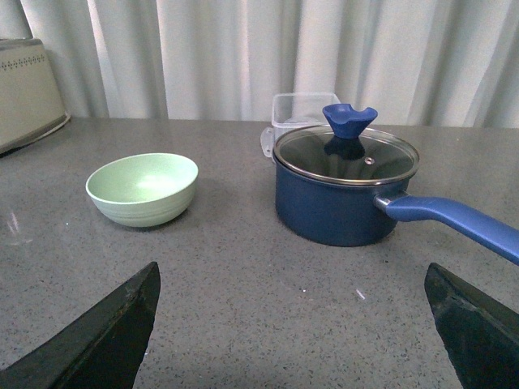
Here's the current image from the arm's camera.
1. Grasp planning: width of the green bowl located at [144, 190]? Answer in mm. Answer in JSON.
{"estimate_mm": 125}
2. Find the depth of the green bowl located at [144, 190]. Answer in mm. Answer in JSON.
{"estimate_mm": 456}
